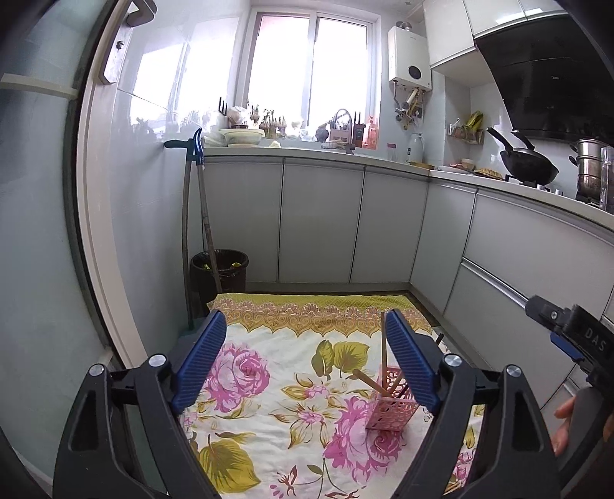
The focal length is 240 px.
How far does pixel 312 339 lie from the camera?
0.53 metres

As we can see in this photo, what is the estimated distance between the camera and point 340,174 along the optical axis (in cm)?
109.9

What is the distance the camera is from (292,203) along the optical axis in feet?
3.67

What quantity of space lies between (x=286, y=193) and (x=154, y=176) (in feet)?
2.09

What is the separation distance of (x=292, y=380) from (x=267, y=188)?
2.876ft

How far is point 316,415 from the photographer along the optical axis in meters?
0.34

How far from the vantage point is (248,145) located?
1.16 metres

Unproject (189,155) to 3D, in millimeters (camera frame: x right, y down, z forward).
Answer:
(-348, -282, 598)

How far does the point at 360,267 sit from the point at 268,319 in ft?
2.70

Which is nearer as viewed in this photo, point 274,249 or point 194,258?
point 194,258

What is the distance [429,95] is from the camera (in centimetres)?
135.6

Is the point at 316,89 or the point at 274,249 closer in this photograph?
the point at 274,249

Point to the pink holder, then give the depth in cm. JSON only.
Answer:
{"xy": [388, 407], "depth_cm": 28.2}

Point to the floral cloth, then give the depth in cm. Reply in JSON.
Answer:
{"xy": [269, 415], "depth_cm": 32.9}

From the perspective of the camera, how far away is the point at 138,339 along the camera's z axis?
0.33 meters

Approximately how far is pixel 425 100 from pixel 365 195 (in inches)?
44.97

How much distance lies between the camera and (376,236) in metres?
1.24

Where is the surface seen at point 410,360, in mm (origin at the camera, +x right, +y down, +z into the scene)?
(42, 44, 82)

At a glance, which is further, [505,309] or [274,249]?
[274,249]
